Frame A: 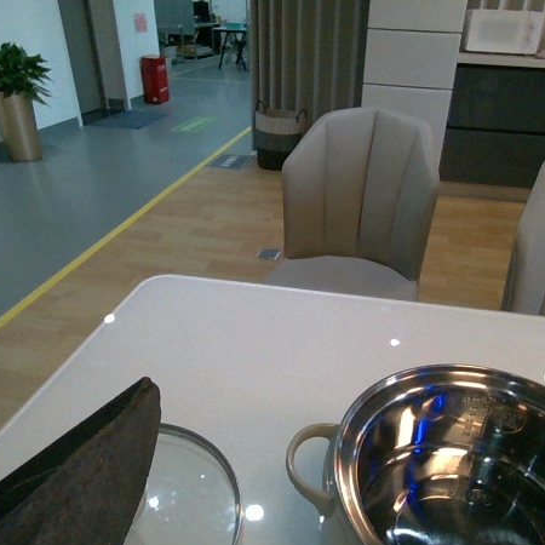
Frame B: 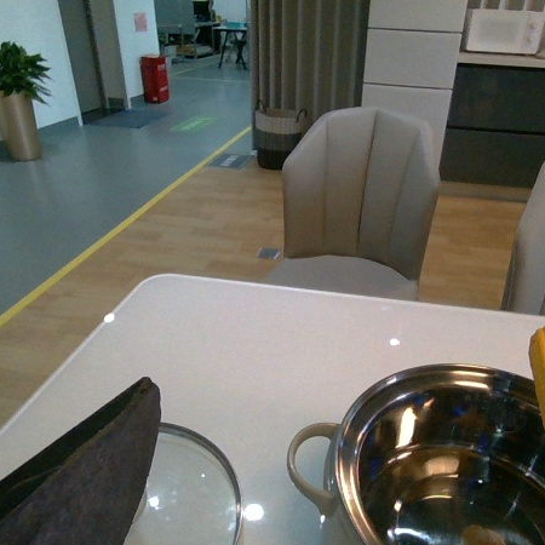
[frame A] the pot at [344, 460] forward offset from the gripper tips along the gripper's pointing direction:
17.5 cm
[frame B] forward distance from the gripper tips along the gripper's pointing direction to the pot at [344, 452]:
18.2 cm
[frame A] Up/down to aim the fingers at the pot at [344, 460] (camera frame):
down
